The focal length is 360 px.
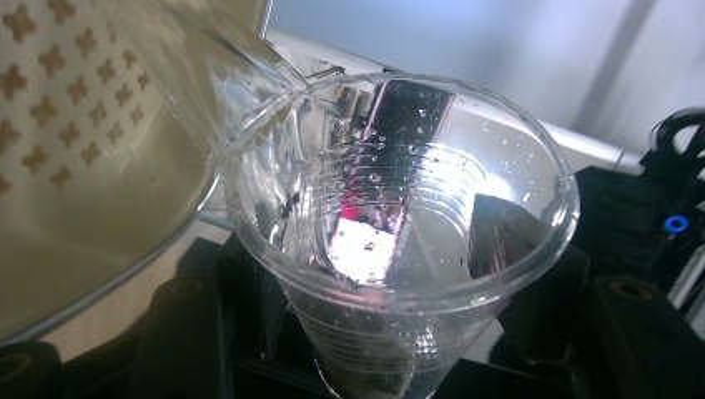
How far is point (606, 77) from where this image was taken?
1.456m

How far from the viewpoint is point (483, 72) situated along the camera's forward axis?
1.529 meters

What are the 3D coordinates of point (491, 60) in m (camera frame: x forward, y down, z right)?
(1.508, -0.580, 0.584)

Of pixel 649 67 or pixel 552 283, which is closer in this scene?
pixel 552 283

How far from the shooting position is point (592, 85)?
1.475 m

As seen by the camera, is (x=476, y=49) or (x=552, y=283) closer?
(x=552, y=283)

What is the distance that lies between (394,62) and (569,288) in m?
1.651

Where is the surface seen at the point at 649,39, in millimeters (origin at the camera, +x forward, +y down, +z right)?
(1389, -619, 1150)

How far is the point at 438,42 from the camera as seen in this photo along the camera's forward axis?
1528 mm

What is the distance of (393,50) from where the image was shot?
158.3 cm

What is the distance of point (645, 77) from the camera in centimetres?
143.5

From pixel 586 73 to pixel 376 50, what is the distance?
86.9cm

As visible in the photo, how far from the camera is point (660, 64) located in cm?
141.1

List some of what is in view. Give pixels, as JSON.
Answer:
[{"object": "clear plastic cup", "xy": [399, 241]}]

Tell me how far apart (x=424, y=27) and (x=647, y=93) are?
3.096 ft

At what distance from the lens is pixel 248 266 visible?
0.072 meters

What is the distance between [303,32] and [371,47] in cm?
31.7
